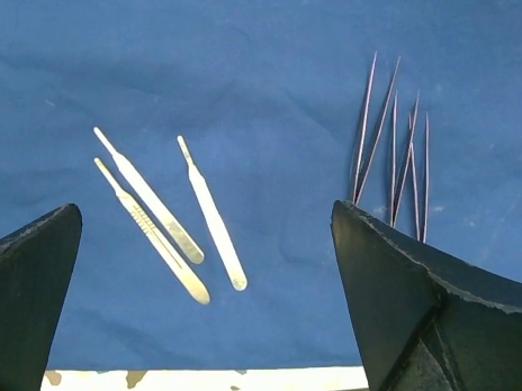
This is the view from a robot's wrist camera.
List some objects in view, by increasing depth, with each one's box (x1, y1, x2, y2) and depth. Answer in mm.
1. silver scalpel handle: [93, 127, 204, 264]; 326 mm
2. silver scalpel handle: [177, 136, 248, 291]; 327 mm
3. silver scalpel handle: [94, 158, 210, 304]; 330 mm

